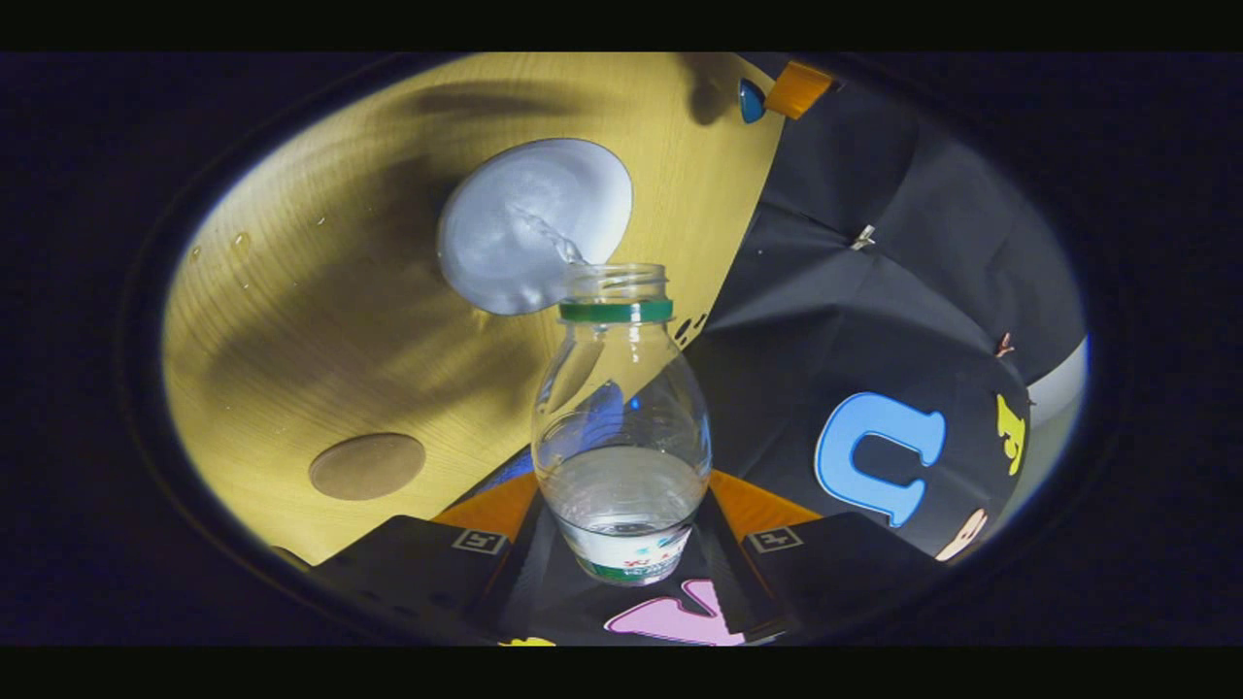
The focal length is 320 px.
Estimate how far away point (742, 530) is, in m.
0.086
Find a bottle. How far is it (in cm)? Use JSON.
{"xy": [619, 423], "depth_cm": 9.6}
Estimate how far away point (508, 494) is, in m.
0.115
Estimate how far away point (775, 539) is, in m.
0.074
